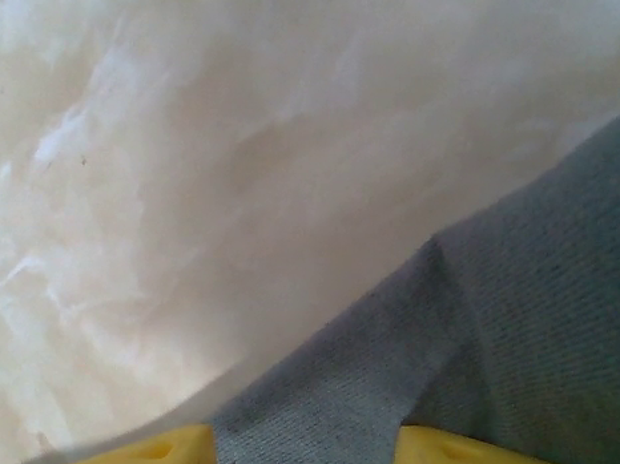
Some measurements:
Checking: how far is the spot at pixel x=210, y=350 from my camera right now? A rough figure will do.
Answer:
~11 cm
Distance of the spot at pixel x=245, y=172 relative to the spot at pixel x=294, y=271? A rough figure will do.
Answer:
~2 cm
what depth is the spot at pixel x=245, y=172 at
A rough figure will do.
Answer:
~10 cm
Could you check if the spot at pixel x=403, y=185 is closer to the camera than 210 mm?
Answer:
yes
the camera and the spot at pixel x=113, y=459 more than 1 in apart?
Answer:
yes
